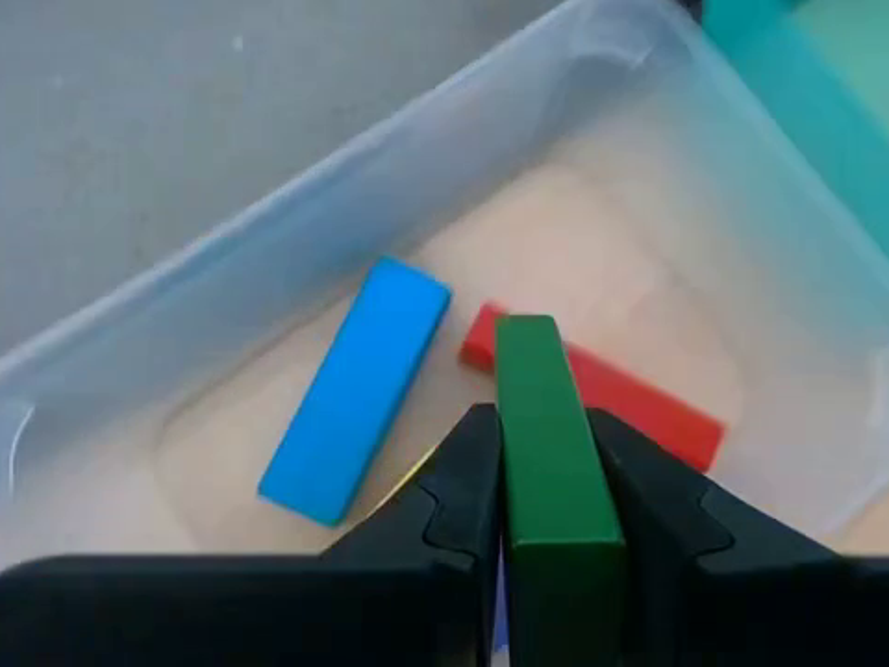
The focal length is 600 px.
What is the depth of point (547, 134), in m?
0.189
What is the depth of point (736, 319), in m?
0.196
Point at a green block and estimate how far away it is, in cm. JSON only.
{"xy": [563, 540], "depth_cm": 6.8}
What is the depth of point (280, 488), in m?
0.161
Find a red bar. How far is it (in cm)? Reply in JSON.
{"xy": [684, 428], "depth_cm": 15.8}
